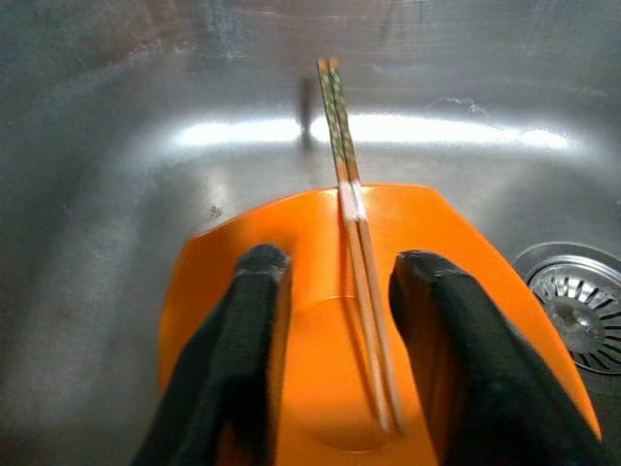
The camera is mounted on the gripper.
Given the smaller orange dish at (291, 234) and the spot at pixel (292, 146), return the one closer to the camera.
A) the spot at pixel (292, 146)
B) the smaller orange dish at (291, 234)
B)
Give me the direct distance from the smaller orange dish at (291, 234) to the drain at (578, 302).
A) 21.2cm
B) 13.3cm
A)
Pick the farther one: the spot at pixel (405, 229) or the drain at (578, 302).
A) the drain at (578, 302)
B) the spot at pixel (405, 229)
A)
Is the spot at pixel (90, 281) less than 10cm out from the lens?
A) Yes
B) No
B)
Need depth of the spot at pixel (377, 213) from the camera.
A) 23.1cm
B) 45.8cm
A)
